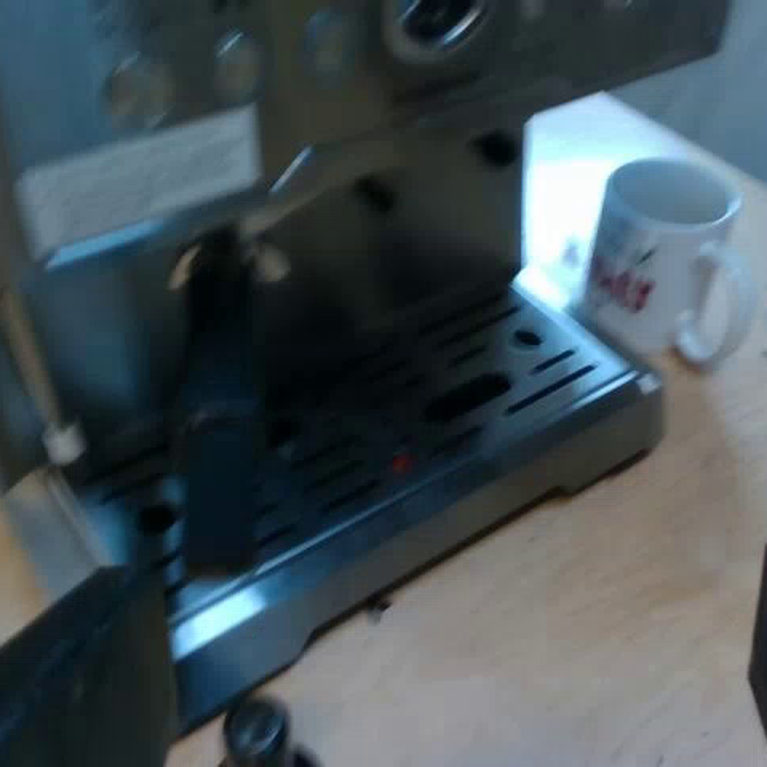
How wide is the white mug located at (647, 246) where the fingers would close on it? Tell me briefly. Around 9.1 cm, I'd say.
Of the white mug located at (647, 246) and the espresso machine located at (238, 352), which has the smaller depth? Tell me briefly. Should be the espresso machine.
